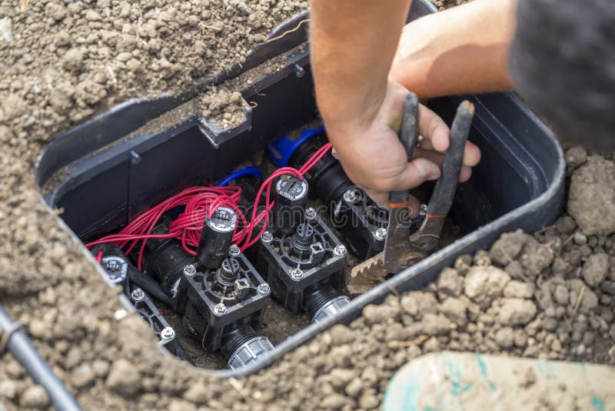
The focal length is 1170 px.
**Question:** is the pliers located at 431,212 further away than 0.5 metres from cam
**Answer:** Yes.

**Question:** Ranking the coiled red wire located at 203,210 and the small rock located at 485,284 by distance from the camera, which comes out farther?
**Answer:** The coiled red wire.

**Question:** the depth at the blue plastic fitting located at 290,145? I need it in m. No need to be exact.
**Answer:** 1.24 metres.

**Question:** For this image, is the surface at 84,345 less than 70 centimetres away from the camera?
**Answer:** No.

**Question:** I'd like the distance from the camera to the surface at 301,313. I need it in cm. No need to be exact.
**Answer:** 120 centimetres.

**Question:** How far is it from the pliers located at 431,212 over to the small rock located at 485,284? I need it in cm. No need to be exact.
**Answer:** 13 centimetres.

